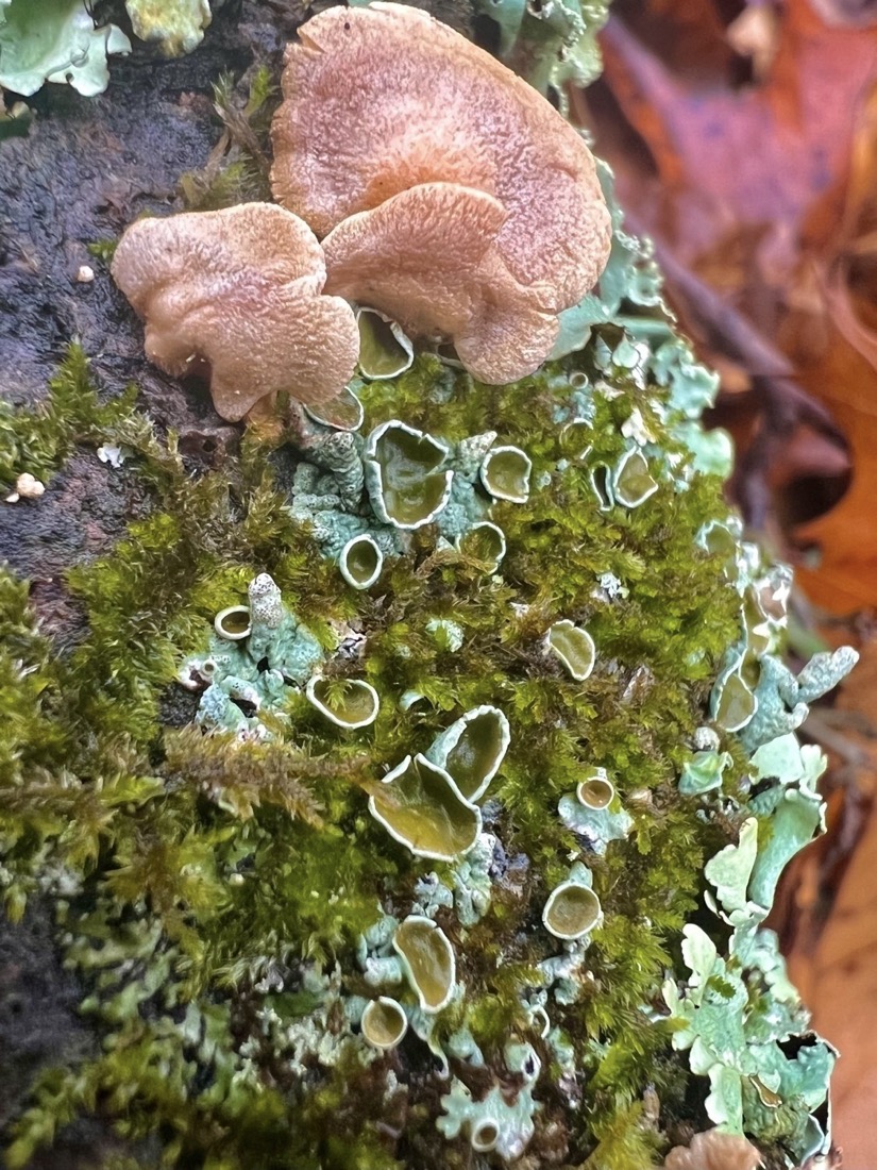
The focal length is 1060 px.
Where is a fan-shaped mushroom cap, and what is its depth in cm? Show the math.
Location: (238, 304)
Edges: (124, 234), (351, 374)
Apparent span = sqrt((351 - 124)^2 + (374 - 234)^2) = 267 px
Actual span: about 1.8 cm
Depth = focal length * actual span / apparent span = 1060 * 1.8 / 267 = 7.1 cm
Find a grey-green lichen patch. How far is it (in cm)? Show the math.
Location: (751, 1041)
Edges: (692, 924), (805, 1156)
Apparent span = sqrt((805 - 692)^2 + (1156 - 924)^2) = 258 px
Actual span: about 2.0 cm
Depth = focal length * actual span / apparent span = 1060 * 2.0 / 258 = 8.2 cm
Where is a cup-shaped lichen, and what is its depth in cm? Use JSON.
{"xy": [425, 809], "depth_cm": 7.2}
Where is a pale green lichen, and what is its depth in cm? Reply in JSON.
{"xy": [495, 1109], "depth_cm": 7.0}
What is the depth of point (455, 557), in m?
0.081
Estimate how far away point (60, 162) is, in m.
0.078
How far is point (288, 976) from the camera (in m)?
0.069
